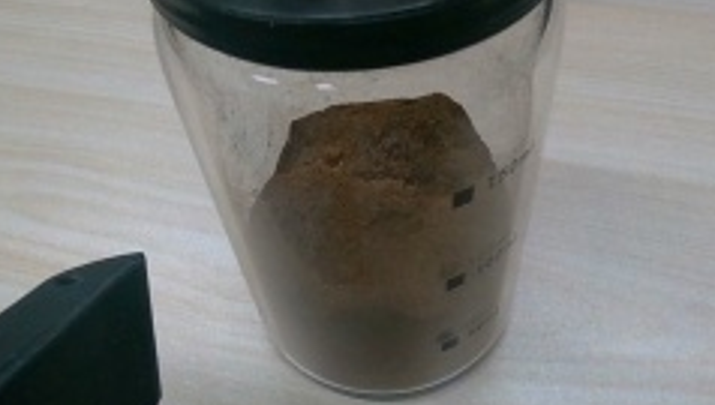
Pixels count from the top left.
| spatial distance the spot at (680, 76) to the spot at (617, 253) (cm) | 7 |
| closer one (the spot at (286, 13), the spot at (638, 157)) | spot at (286, 13) |
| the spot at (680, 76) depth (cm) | 19 |
